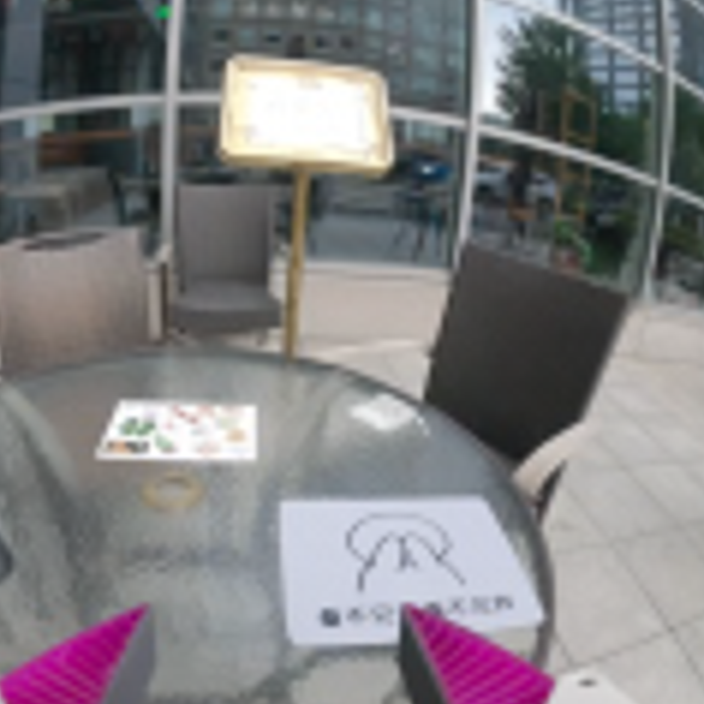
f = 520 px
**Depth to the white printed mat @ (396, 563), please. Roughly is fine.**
Depth: 20 in.

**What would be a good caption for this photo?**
A round glass table with printed sheets on it, set among chairs beside tall windows.

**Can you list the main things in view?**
There is a round glass table, several chairs, printed sheets, a small ring, a lit sign on a pole, large windows and two magenta-topped gripper fingers.

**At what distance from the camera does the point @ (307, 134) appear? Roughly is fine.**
Somewhere near 48 in.

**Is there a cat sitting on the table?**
No, there is no cat on the table.

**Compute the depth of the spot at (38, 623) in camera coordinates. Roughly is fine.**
Roughly 14 in.

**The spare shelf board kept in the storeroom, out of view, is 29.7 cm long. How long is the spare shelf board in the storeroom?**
The spare shelf board is 29.7 cm long.

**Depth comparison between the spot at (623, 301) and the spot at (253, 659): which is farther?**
The spot at (623, 301) sits farther back.

